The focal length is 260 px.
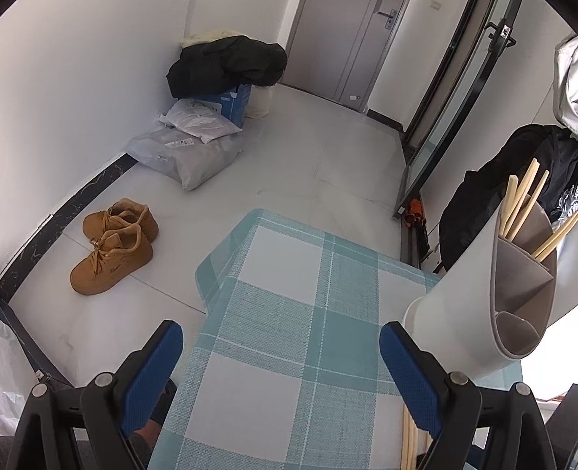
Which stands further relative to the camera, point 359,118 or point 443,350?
point 359,118

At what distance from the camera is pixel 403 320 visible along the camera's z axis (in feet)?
0.772

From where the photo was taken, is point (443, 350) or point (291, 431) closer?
point (291, 431)

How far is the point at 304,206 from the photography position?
1022 millimetres

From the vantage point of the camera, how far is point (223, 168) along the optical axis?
40.83 inches

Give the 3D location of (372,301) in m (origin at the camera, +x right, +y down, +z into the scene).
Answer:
(0.089, 0.069, 0.260)

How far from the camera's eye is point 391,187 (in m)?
1.344

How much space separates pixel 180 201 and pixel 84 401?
2.924 feet

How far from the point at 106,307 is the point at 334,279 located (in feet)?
2.013

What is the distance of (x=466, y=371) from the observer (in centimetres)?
15.9

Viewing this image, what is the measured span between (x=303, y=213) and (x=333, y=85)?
1770mm

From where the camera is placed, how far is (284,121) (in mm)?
1547

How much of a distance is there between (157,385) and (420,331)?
0.711ft

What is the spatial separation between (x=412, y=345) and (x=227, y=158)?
104.0 centimetres

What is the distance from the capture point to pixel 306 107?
1858 mm

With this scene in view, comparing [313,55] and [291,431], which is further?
[313,55]

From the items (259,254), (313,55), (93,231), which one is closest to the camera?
(259,254)

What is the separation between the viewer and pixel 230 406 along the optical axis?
15.5cm

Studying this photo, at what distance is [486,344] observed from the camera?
13.6cm

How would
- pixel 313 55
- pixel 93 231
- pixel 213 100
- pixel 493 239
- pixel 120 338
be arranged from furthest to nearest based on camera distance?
pixel 313 55 → pixel 213 100 → pixel 93 231 → pixel 120 338 → pixel 493 239

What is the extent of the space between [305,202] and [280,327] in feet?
2.818

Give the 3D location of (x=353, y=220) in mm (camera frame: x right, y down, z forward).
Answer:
(263, -60, 1046)

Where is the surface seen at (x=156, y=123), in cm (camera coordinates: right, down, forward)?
(-57.2, -50.1, 96.3)
